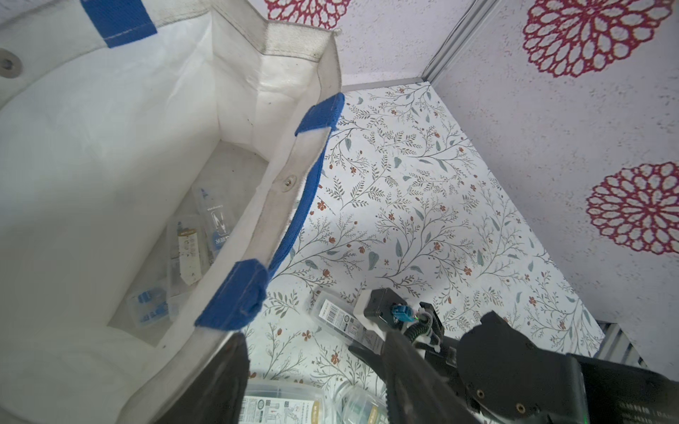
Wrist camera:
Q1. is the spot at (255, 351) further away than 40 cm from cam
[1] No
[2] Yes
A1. [1]

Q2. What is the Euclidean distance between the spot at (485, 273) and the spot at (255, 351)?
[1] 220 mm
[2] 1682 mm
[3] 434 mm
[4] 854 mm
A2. [3]

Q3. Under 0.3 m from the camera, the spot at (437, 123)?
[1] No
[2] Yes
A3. [1]

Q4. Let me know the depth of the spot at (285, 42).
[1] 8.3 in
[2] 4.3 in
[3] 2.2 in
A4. [1]

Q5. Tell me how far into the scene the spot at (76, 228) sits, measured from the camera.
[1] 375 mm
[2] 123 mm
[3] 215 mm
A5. [3]

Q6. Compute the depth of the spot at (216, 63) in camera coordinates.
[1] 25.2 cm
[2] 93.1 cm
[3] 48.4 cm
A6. [1]

